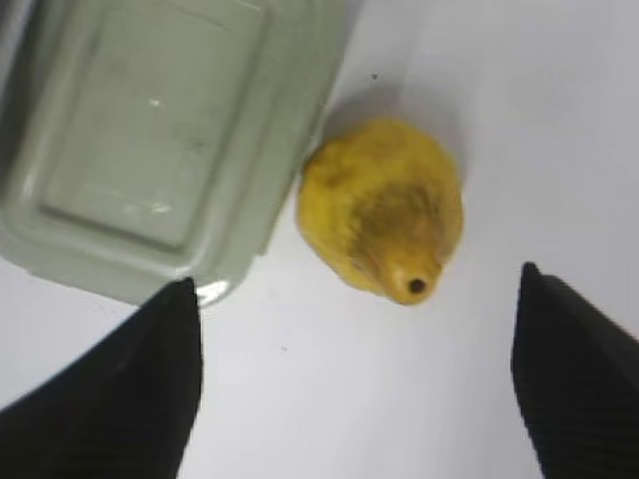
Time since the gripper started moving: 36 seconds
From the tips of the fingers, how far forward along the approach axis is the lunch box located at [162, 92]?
~12.5 cm

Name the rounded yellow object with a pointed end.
A lemon-like fruit

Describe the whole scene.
A yellow, lemon-like fruit sits on a pale surface beside a grey-green rectangular container with rounded corners. Two dark gripper fingers reach in from the lower left and lower right. The view is from above and slightly blurry.

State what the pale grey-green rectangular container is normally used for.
It is normally used for holding or storing things.

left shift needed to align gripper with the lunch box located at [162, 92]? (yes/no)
yes

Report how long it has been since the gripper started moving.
It has been 36 seconds since the gripper started moving.

